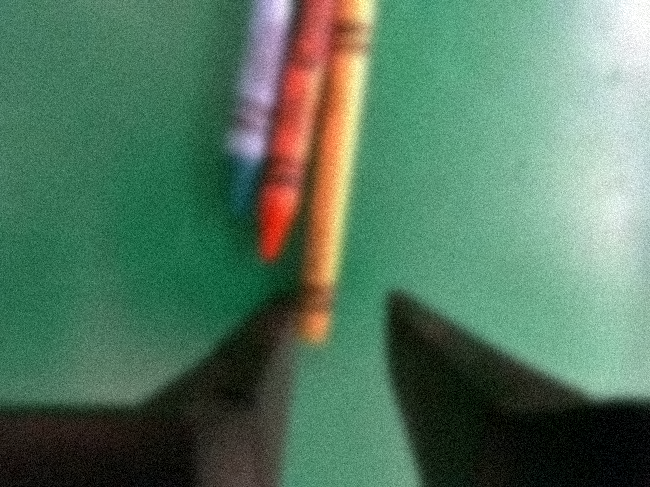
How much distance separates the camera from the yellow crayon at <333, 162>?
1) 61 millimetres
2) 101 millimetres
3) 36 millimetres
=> 2
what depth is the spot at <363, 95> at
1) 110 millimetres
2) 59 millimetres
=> 1
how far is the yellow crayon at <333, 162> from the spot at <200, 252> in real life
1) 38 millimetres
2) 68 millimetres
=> 1
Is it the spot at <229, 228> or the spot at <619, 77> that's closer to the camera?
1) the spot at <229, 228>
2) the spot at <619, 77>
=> 1
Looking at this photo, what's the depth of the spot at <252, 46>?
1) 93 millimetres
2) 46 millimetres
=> 1
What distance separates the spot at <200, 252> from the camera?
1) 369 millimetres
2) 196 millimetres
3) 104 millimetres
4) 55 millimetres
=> 3
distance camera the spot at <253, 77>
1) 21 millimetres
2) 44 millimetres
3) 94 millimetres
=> 3
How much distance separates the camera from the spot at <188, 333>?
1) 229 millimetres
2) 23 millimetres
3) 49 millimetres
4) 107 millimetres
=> 4
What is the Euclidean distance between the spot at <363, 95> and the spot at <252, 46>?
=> 31 millimetres.
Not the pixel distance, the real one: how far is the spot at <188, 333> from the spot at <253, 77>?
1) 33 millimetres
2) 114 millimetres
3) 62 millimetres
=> 3
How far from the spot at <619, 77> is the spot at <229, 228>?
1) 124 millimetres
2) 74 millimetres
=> 1
